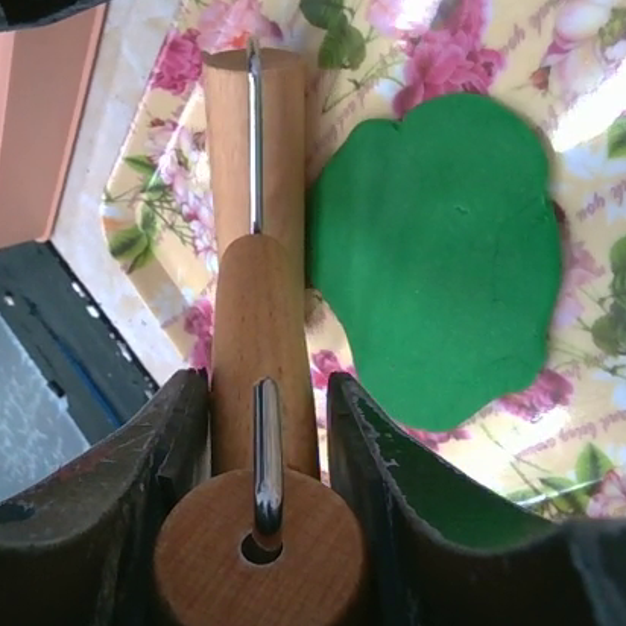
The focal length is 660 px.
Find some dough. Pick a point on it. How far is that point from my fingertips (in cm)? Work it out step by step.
Where the fingertips would meet: at (268, 384), depth ≈ 14.9 cm
Dough: at (435, 257), depth ≈ 20.1 cm
Ahead = object depth - fingertip depth = 20.1 - 14.9 = 5.2 cm
Right of the fingertips ≈ 4.9 cm
Down from the fingertips ≈ -3.1 cm
Distance = sqrt(ahead^2 + right^2 + down^2) = sqrt(5.2^2 + 4.9^2 + (-3.1)^2) = 7.8 cm
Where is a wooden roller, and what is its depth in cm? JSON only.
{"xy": [260, 573], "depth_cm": 7.6}
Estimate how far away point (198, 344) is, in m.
0.309
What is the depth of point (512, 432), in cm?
21.0
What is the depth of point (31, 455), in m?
0.562
